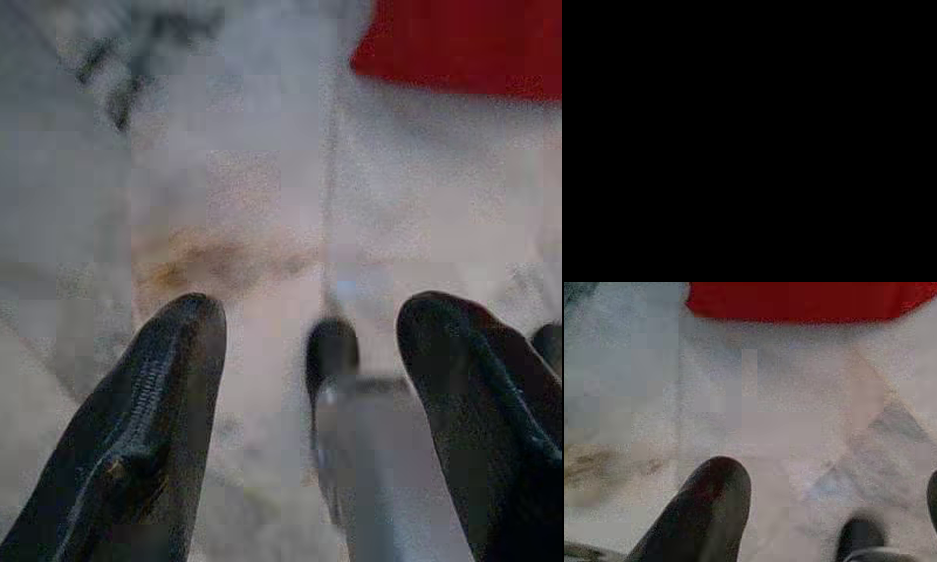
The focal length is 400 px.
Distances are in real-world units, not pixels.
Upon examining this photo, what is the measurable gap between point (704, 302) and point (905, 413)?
1.142 ft

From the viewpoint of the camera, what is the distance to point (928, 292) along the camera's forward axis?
22.75 inches

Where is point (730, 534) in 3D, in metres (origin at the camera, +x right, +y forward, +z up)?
(-0.004, 0.081, -0.024)

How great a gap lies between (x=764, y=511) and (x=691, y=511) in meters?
0.558

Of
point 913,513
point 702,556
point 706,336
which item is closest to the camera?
point 702,556

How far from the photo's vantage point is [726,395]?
2.125 feet

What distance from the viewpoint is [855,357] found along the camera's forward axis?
1.985ft

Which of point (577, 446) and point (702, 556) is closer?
point (702, 556)

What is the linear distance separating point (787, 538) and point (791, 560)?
0.112 ft

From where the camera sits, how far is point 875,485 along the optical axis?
577mm

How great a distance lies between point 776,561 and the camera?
23.56 inches

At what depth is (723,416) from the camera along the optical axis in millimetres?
645

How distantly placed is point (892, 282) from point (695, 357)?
0.323 m

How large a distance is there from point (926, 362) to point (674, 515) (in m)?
0.589

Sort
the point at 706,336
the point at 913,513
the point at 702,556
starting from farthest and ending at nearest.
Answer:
1. the point at 706,336
2. the point at 913,513
3. the point at 702,556

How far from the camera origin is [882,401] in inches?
23.40

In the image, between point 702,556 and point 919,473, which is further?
point 919,473

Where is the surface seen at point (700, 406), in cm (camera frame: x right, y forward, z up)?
(-8.0, 65.7, 2.5)

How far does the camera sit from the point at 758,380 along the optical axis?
63.8 centimetres

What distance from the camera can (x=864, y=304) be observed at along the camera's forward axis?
56.7 cm

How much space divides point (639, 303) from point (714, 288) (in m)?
0.184

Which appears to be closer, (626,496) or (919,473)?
(919,473)

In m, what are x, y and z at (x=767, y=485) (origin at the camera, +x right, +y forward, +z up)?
(0.027, 0.616, -0.100)
